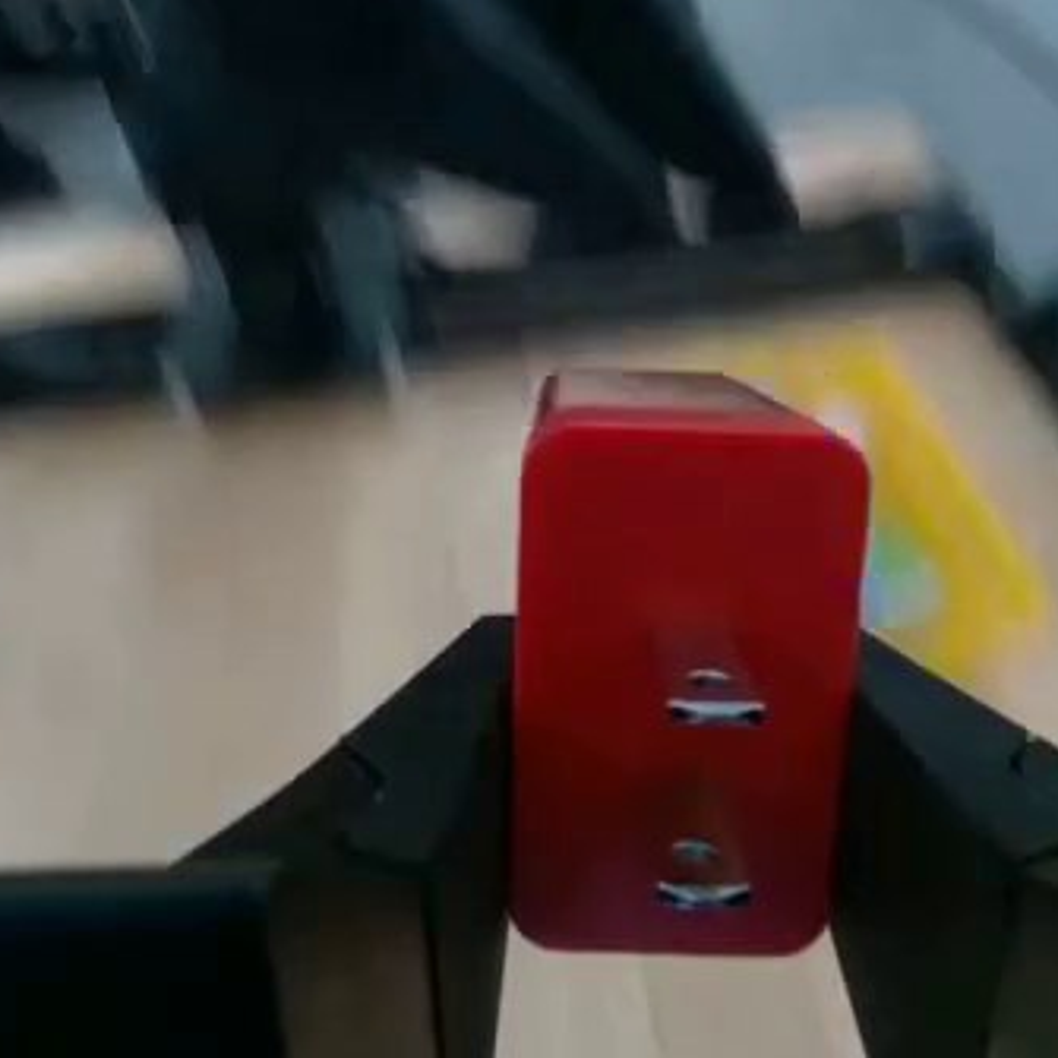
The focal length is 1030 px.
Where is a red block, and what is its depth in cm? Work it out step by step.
Location: (693, 491)
Edge pixels: (518, 657), (853, 670)
Apparent size = sqrt((853 - 518)^2 + (670 - 657)^2) = 335 px
Physical size: about 2.7 cm
Depth = focal length * physical size / apparent size = 1030 * 2.7 / 335 = 8.3 cm
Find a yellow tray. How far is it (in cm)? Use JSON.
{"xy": [955, 582], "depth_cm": 37.7}
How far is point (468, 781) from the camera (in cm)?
7.0
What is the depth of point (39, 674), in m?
0.415
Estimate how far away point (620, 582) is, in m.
0.080
